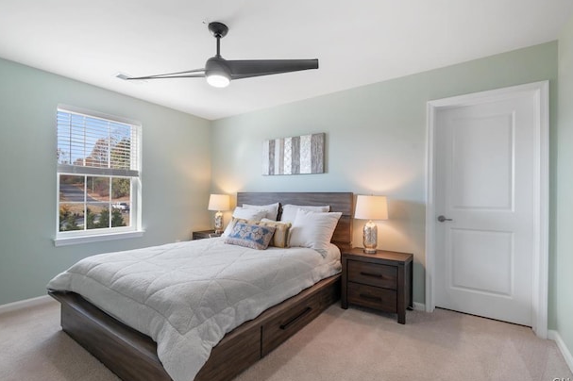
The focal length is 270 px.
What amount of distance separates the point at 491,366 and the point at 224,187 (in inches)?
154

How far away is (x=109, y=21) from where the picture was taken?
210 centimetres

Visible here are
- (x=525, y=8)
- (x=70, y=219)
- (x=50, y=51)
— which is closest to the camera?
(x=525, y=8)

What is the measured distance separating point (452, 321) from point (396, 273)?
0.71 metres

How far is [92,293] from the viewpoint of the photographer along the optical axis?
1956 millimetres

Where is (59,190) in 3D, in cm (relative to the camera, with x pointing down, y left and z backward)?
(0, 258, -309)

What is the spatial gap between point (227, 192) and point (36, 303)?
2663mm

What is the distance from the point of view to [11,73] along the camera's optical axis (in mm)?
2734

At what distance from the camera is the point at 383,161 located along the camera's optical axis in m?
3.14

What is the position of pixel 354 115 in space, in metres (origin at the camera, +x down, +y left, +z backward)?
(-0.91, -0.83, -3.35)

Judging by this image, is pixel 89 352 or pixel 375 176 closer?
pixel 89 352

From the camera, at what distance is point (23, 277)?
2795mm

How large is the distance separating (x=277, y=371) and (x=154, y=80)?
3197mm

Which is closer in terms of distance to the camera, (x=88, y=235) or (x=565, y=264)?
(x=565, y=264)

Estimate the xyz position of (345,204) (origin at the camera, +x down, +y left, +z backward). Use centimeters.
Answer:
(16, -70, -326)

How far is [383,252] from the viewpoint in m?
2.95

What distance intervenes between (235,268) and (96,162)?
2.62m

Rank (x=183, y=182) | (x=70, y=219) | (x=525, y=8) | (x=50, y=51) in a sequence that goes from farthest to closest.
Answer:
(x=183, y=182)
(x=70, y=219)
(x=50, y=51)
(x=525, y=8)

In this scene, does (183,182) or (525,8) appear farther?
(183,182)

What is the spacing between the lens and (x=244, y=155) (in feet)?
14.5

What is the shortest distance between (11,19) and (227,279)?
256 cm

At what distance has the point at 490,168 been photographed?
2.67m

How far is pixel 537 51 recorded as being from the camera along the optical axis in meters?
2.40
